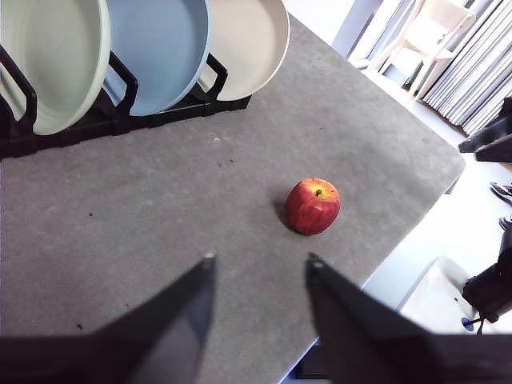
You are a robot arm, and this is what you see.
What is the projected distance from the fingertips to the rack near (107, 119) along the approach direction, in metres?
Counting only the direction the gripper points, the rack near (107, 119) is ahead of the jaw tips by 0.361 metres.
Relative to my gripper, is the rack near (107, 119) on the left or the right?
Aligning the TCP with the rack near (107, 119) requires a shift to the left.
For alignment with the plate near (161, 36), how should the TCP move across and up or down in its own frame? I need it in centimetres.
To center the plate near (161, 36) on the tool axis, the gripper moves 13.4 centimetres left and 9.7 centimetres up.
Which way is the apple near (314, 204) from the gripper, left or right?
With respect to the fingers, the apple near (314, 204) is located on the right.
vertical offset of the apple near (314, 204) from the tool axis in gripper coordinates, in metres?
In the gripper frame, the vertical correction needed to align with the apple near (314, 204) is 0.103 metres down.
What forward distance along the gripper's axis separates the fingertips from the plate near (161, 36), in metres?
Ignoring sideways offset, the plate near (161, 36) is ahead of the fingertips along the gripper's pointing direction by 0.415 metres.
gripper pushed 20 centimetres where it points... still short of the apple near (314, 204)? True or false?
True.
